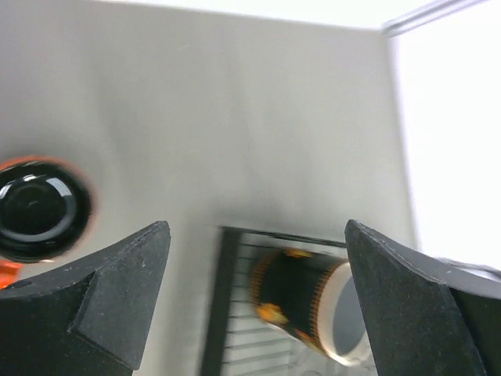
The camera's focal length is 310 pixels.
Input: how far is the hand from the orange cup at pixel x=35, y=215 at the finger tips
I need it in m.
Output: 0.197 meters
